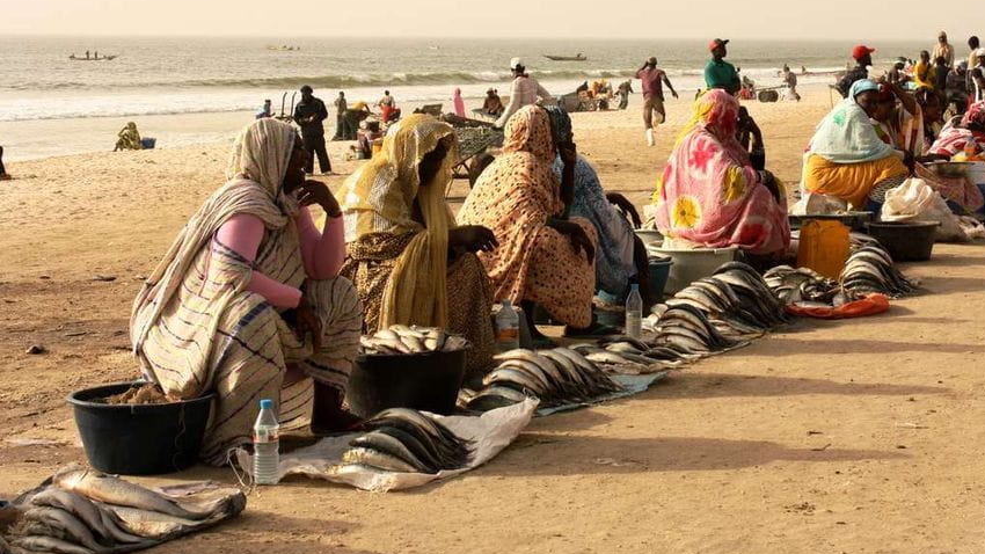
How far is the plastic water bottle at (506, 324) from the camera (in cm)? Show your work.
Opposite edges: (504, 302), (509, 350)
Actual size ≈ 22.9 cm
Size in the image = √((509 - 504)² + (350 - 302)²) = 48 px
Focal length ≈ 1530 px
Distance = focal length × actual size / size in the image = 1530 × 22.9 / 48 = 729.9 cm
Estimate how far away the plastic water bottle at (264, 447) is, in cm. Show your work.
Opposite edges: (266, 399), (265, 485)
Actual size ≈ 29.3 cm
Size in the image = √((266 - 265)² + (485 - 399)²) = 86 px
Distance = focal length × actual size / size in the image = 1530 × 29.3 / 86 = 521.3 cm
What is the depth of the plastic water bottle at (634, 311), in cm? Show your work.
Opposite edges: (634, 283), (633, 338)
Actual size ≈ 27.5 cm
Size in the image = √((634 - 633)² + (338 - 283)²) = 55 px
Distance = focal length × actual size / size in the image = 1530 × 27.5 / 55 = 765.0 cm
